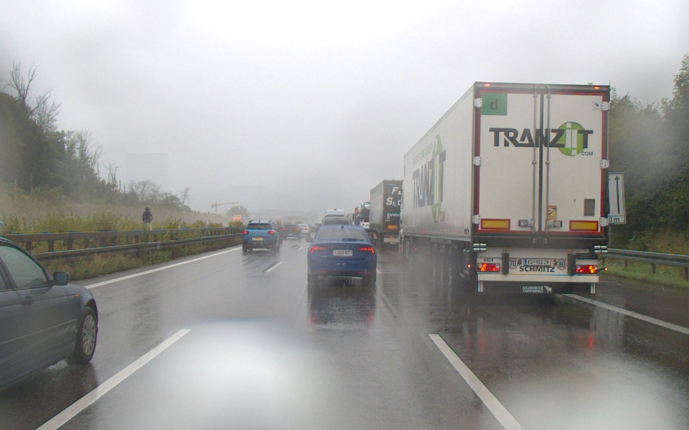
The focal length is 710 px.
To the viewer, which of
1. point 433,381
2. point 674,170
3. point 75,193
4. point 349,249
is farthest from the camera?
point 75,193

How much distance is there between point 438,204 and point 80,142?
69.6 ft

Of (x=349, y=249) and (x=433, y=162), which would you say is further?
(x=349, y=249)

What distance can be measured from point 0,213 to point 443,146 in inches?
529

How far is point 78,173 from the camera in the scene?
3003 cm

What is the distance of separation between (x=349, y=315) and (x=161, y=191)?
53.5 ft

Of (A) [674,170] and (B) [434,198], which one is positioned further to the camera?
(A) [674,170]

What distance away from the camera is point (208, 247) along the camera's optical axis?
3752 centimetres

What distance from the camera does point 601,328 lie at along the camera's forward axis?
28744 millimetres

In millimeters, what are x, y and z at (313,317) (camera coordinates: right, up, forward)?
(-751, -2326, 16872)

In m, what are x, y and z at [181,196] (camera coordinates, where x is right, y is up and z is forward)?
(-7.12, 0.76, 31.16)

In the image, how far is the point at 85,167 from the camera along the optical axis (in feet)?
98.6

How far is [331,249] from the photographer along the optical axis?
1701 cm

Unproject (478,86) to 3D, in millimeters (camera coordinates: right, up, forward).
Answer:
(2494, 2291, 13172)

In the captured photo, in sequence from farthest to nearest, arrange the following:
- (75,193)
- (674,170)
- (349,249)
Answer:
1. (75,193)
2. (674,170)
3. (349,249)

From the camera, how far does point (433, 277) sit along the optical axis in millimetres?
13220

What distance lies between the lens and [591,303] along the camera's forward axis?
2897cm

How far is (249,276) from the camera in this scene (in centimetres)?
3606

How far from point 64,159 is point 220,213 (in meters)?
6.74

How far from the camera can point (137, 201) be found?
101ft

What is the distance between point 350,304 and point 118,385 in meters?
10.5

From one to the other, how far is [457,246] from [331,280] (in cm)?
449

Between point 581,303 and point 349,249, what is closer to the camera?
point 349,249
